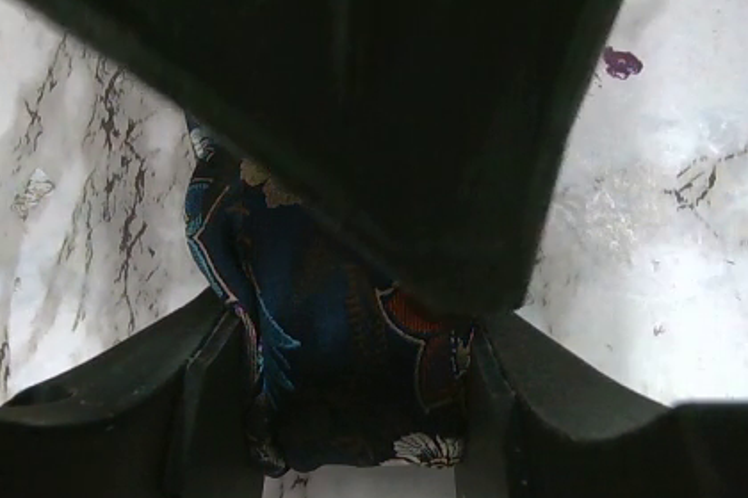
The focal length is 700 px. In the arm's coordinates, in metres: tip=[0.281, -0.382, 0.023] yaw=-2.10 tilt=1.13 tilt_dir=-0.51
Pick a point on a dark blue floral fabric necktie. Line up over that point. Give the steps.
Dark blue floral fabric necktie: at (358, 374)
Spot straight below the gripper: (359, 275)
Error right in the image ≈ 0.004 m
Error up in the image ≈ -0.021 m
Image right, in the arm's axes = (cos(yaw), sin(yaw)) = (cos(-2.10), sin(-2.10)) = (-0.505, -0.863)
Image up, in the arm's axes = (-sin(yaw), cos(yaw)) = (0.863, -0.505)
Move = error right * image right + error up * image up = 0.004 * (-0.505, -0.863) + (-0.021) * (0.863, -0.505) = (-0.020, 0.007) m
Target = tip + move = (0.281, -0.382) + (-0.020, 0.007) = (0.261, -0.375) m
Length of the move = sqrt((-0.020)^2 + 0.007^2) = 0.021 m
Lined up before moving (within 0.02 m)? 0.021 >= 0.02, so no
